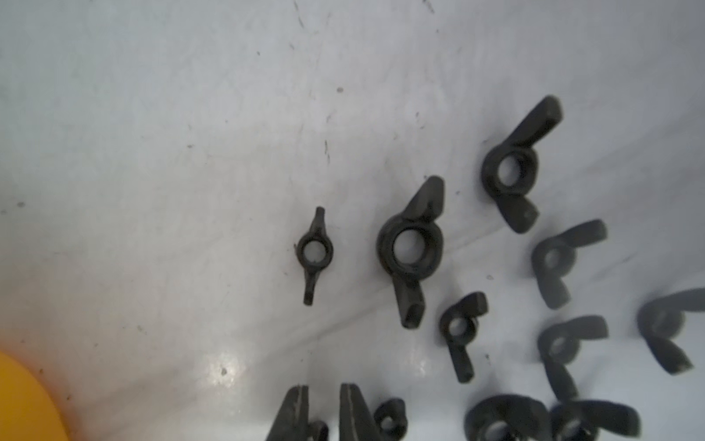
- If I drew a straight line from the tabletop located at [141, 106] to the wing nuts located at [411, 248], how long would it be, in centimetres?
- Looks like 9.5 cm.
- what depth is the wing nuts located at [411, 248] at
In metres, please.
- It's roughly 0.099 m from the lens.
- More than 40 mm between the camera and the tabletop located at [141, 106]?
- yes
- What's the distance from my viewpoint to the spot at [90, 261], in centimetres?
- Close to 9.0 cm.
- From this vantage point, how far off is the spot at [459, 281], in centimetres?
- 10.2 cm or so.
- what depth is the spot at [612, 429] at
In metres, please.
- Its depth is about 0.098 m.
